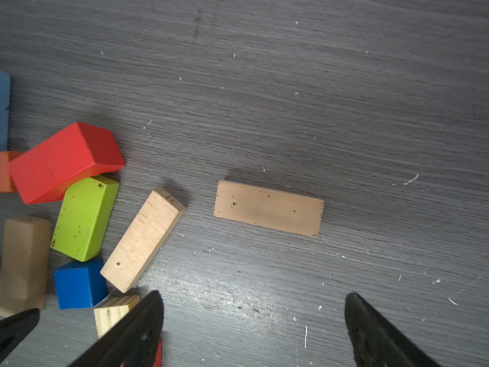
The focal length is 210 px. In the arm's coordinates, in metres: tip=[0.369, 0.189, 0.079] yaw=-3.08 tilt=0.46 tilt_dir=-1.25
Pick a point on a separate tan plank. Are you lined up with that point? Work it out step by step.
Separate tan plank: at (276, 209)
Going straight down, the gripper lands at: (264, 253)
Error right in the image ≈ 0.009 m
Error up in the image ≈ 0.034 m
Image right, in the arm's axes = (cos(yaw), sin(yaw)) = (cos(-3.08), sin(-3.08)) = (-0.998, -0.062)
Image up, in the arm's axes = (-sin(yaw), cos(yaw)) = (0.062, -0.998)
Move = error right · image right + error up · image up = 0.009 · (-0.998, -0.062) + 0.034 · (0.062, -0.998) = (-0.007, -0.034) m
New position = tip + move = (0.369, 0.189) + (-0.007, -0.034) = (0.362, 0.155) m
Length of the move = √((-0.007)² + (-0.034)²) = 0.035 m
Lined up (within 0.02 m)? 0.035 ≥ 0.02, so no
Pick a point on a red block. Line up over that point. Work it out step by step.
Red block: at (80, 153)
Going straight down, the gripper lands at: (264, 253)
Error right in the image ≈ -0.119 m
Error up in the image ≈ 0.068 m
Image right, in the arm's axes = (cos(yaw), sin(yaw)) = (cos(-3.08), sin(-3.08)) = (-0.998, -0.062)
Image up, in the arm's axes = (-sin(yaw), cos(yaw)) = (0.062, -0.998)
Move = error right · image right + error up · image up = -0.119 · (-0.998, -0.062) + 0.068 · (0.062, -0.998) = (0.123, -0.060) m
New position = tip + move = (0.369, 0.189) + (0.123, -0.060) = (0.492, 0.129) m
Length of the move = √(0.123² + (-0.060)²) = 0.137 m
Lined up already (within 0.02 m)? 0.137 ≥ 0.02, so no
